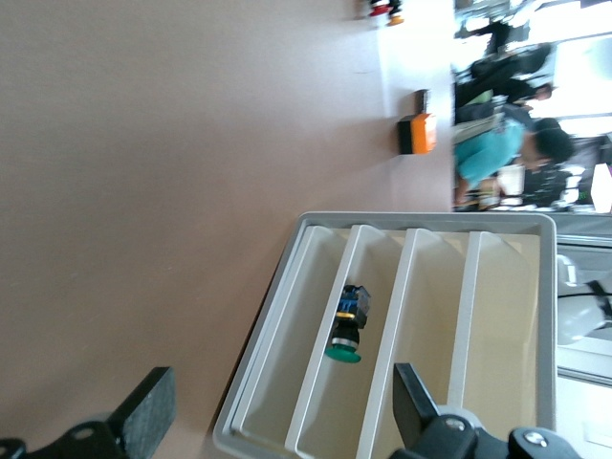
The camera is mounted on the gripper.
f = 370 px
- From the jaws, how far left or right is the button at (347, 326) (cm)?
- Right 5.0 centimetres.
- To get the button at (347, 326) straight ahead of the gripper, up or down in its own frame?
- Down.
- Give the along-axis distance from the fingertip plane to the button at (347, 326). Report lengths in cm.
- 22.1 centimetres.
